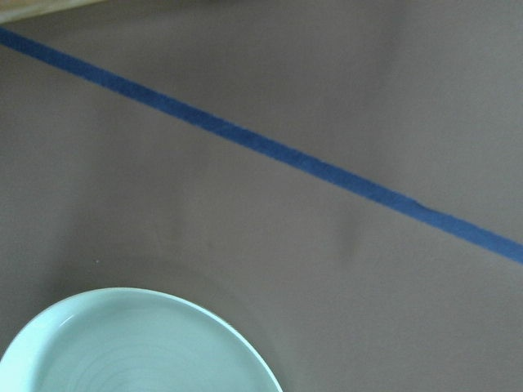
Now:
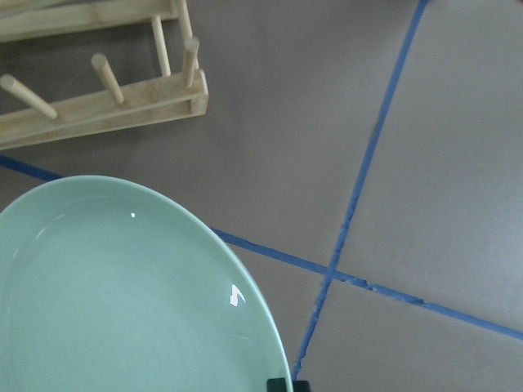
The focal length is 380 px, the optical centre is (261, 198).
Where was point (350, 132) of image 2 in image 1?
out of view
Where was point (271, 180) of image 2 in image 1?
[481, 80]
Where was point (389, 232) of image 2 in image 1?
out of view
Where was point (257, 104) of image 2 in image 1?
out of view
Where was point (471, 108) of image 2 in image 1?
out of view
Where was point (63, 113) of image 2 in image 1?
out of view
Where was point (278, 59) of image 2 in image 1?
out of view
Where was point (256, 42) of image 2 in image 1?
out of view
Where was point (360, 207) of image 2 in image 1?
out of view
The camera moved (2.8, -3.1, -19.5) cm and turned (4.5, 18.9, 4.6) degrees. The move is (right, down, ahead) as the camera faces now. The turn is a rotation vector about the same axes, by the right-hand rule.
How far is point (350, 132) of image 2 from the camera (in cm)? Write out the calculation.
Same point in image 1: out of view, so can't triangulate
Estimated depth ≈ 44.2 cm
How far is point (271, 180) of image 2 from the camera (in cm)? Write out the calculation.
Same point in image 1: (481, 80)
Lens distortion: small
With the camera's turn undone = (481, 80) rotated by (-4.5, -18.9, -4.6) degrees = (326, 113)
Shift in y = 113 - 180 = -67 px
Pixels from centre = 113 - 198 = -85 px
Depth = (focal length * move down - pixels from centre * move ahead) / shift = (380 * (-3.1) - (-85) * (-19.5)) / (-67) = (-1178 - 1657.5) / (-67) = -2835.5 / (-67) = 42.3 cm
